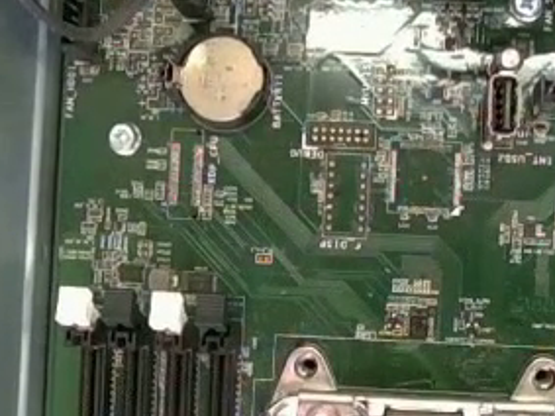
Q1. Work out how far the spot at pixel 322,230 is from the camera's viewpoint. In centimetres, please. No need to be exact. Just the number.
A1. 19

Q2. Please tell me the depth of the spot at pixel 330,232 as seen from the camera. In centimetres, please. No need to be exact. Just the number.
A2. 19

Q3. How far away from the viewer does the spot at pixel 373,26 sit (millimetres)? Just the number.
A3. 188

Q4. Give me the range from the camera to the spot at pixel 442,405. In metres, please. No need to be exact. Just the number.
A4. 0.17

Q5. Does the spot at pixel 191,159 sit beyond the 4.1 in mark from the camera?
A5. yes

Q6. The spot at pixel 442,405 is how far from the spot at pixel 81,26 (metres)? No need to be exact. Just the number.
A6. 0.12

